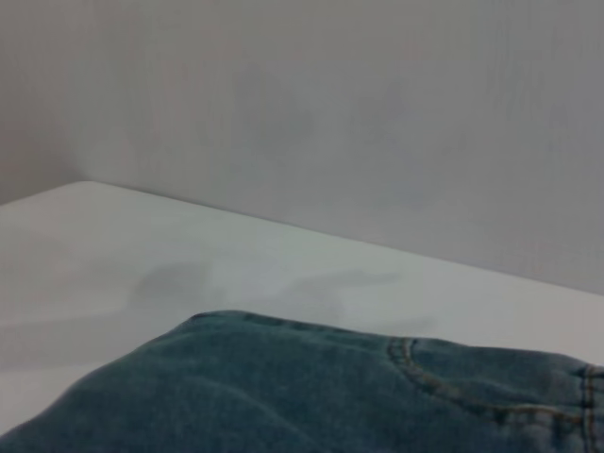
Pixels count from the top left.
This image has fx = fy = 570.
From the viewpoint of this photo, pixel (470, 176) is 396 millimeters away.
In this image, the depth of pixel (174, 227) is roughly 566 millimeters.
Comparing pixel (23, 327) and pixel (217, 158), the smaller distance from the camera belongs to pixel (23, 327).
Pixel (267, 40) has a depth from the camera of 464 millimeters.
